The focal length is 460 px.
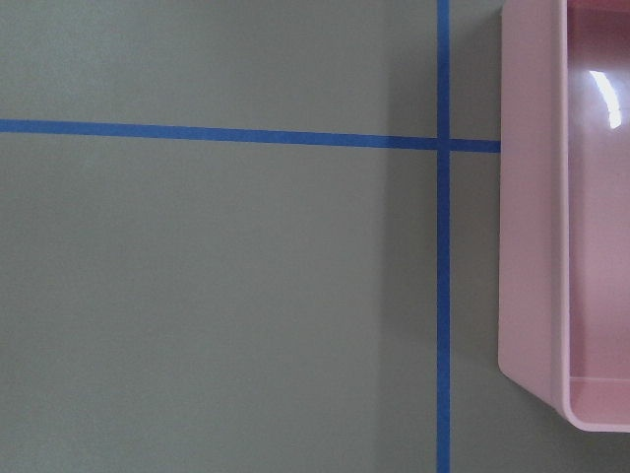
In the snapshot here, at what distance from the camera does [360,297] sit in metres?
0.338

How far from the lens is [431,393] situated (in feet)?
1.090

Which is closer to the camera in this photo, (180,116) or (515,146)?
(515,146)

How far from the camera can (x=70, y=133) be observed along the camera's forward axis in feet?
1.136

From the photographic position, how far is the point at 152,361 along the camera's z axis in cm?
33.0

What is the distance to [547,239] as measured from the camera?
10.53 inches

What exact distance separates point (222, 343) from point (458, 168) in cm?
22.0

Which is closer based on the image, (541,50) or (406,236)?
(541,50)

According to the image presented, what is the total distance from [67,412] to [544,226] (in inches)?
13.51

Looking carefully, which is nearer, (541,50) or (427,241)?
(541,50)

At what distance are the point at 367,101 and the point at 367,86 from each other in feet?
0.039

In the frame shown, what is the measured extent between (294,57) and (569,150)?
8.76 inches

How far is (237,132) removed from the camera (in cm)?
34.9

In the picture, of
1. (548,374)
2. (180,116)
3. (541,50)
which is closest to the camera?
(548,374)

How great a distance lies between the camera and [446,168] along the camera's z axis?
35.0cm

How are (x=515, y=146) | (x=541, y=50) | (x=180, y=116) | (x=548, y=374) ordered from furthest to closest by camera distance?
(x=180, y=116) → (x=515, y=146) → (x=541, y=50) → (x=548, y=374)

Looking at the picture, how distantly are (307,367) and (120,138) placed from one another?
8.71 inches

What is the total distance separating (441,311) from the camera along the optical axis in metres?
0.338

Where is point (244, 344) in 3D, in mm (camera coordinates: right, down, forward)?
(-52, 76, 333)

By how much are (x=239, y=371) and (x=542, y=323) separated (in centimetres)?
20.3

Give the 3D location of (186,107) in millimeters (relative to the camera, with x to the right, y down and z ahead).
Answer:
(-99, -100, 350)

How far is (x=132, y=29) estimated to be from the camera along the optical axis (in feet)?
1.166

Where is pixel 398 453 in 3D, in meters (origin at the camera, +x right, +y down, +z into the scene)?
(0.059, 0.153, 0.327)
